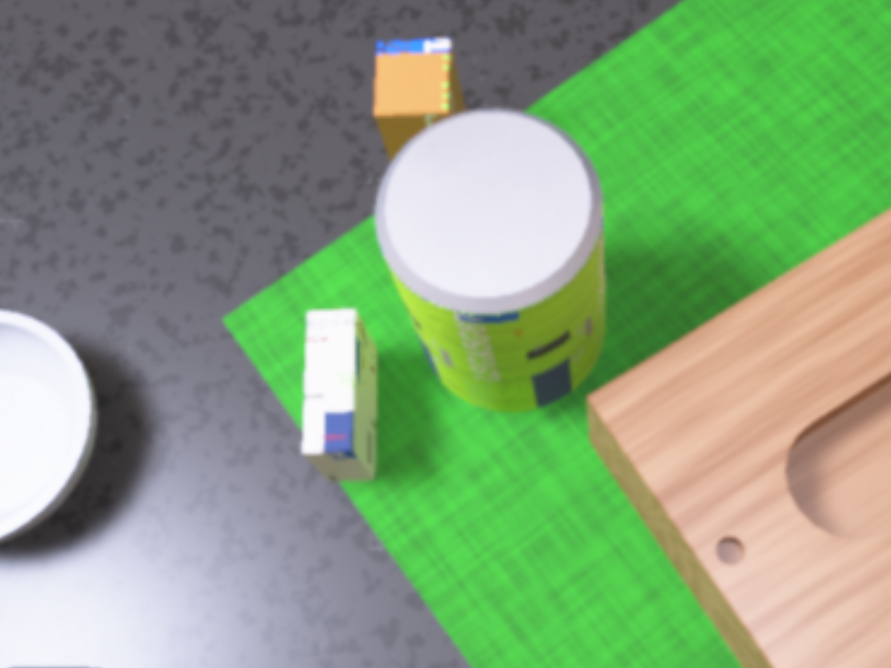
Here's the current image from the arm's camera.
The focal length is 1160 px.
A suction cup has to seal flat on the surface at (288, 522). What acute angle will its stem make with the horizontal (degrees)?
90 deg
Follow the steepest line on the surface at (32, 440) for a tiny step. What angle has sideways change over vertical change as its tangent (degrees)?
90 deg
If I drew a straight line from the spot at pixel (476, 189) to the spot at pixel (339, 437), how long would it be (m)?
0.107m
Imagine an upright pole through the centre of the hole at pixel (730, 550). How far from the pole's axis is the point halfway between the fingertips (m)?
0.084m
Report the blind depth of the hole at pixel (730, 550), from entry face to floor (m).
0.009m
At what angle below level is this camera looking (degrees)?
67 deg
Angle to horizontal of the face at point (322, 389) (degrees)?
0 deg
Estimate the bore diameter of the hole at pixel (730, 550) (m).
0.010m
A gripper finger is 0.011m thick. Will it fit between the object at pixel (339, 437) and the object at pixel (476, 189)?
yes
